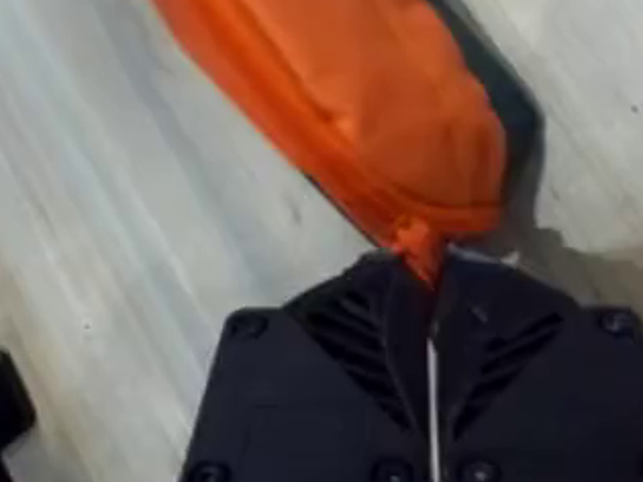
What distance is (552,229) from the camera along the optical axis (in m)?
0.258

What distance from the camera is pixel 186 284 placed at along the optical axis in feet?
1.164

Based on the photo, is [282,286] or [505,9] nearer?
[505,9]

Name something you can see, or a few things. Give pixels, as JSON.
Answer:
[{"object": "pouch", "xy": [417, 237]}]

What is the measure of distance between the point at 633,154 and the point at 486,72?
0.058 metres

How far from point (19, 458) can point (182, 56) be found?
23.6cm

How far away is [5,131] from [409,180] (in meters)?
0.274

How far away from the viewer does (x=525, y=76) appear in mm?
258

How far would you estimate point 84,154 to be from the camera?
385mm

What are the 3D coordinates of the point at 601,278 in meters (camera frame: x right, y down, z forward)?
(0.097, 0.013, 0.249)

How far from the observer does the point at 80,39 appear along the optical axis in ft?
1.245

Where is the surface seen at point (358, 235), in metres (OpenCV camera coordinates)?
(0.015, -0.002, 0.302)

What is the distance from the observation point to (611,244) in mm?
246

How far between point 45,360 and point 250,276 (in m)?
0.141

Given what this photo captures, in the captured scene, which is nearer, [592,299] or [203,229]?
[592,299]

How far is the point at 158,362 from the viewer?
368 millimetres

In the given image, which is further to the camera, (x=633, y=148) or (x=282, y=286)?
(x=282, y=286)

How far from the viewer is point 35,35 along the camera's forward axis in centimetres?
39.7
